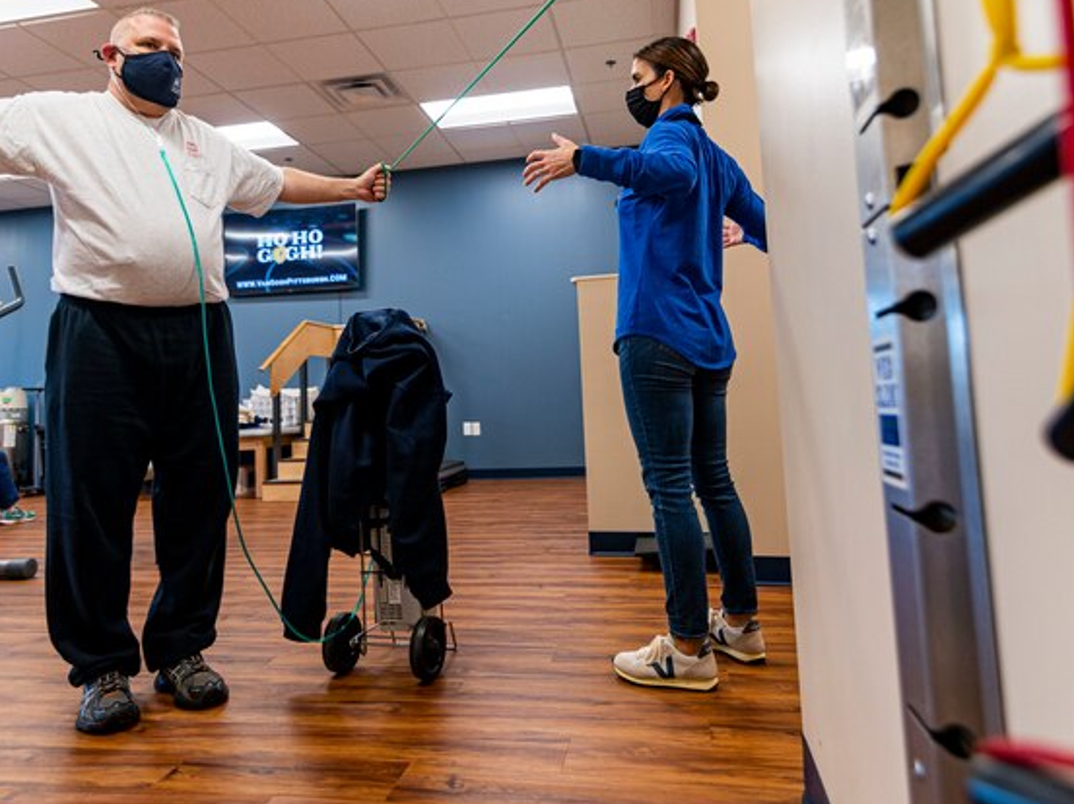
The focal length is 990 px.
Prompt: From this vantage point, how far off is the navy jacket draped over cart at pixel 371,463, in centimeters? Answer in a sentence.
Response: In camera coordinates, the navy jacket draped over cart at pixel 371,463 has a depth of 268.0 cm.

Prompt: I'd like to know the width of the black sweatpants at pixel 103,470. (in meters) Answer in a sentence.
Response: From the image, the width of the black sweatpants at pixel 103,470 is estimated at 0.457 m.

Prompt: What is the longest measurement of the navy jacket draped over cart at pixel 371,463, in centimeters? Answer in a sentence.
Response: From one end to the other, the navy jacket draped over cart at pixel 371,463 is roughly 91.0 cm.

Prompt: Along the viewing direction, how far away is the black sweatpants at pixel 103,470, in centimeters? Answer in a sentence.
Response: The black sweatpants at pixel 103,470 appears at a camera distance of 246.1 cm.

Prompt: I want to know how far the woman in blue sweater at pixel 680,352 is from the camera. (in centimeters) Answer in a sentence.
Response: Relative to the camera, the woman in blue sweater at pixel 680,352 sits at a depth of 245.2 cm.

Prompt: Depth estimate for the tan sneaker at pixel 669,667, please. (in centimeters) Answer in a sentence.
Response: The camera is separated from the tan sneaker at pixel 669,667 by 246.2 cm.

